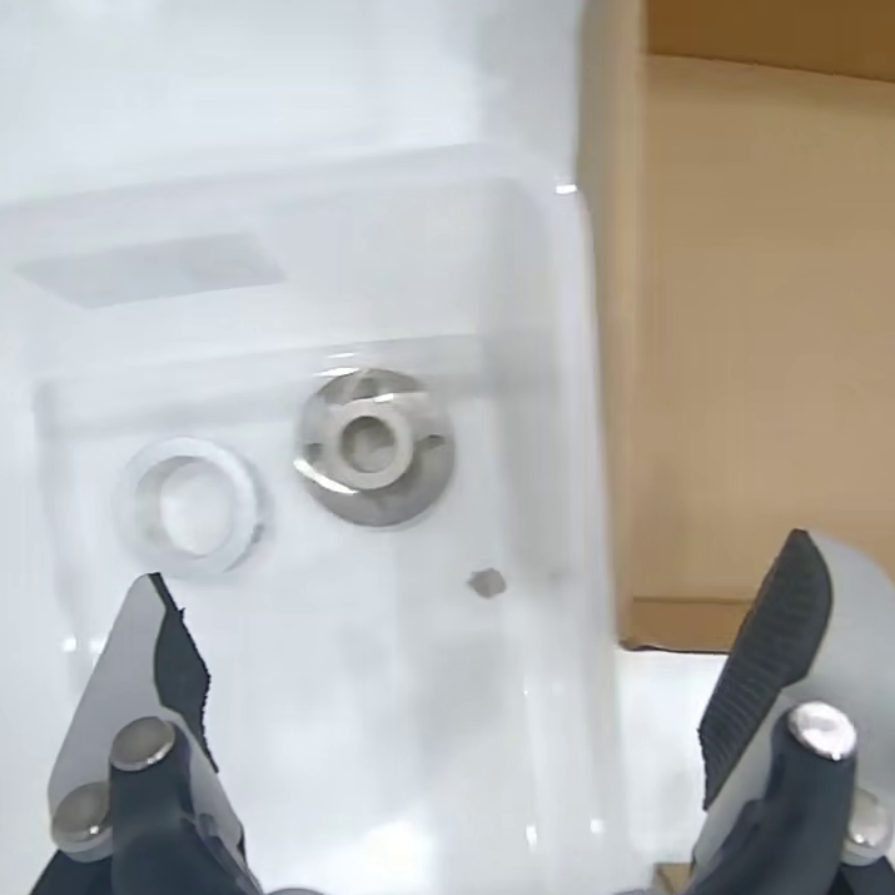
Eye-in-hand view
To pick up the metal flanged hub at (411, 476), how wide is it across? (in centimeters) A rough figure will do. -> 6
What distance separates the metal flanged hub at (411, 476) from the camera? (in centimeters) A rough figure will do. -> 23
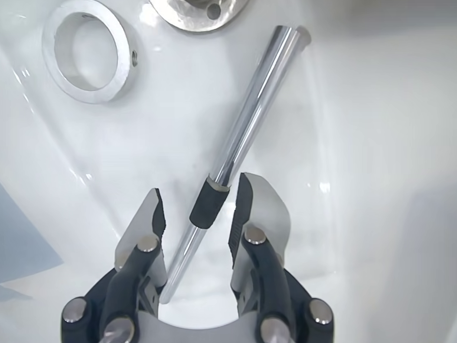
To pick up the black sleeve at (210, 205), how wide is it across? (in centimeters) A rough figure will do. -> 2
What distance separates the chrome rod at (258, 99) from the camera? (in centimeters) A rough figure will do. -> 12
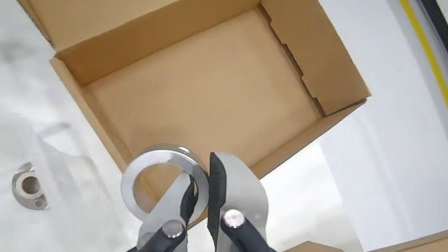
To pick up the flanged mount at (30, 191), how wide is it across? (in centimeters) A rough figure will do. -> 3
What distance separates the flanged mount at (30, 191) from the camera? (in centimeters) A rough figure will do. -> 25
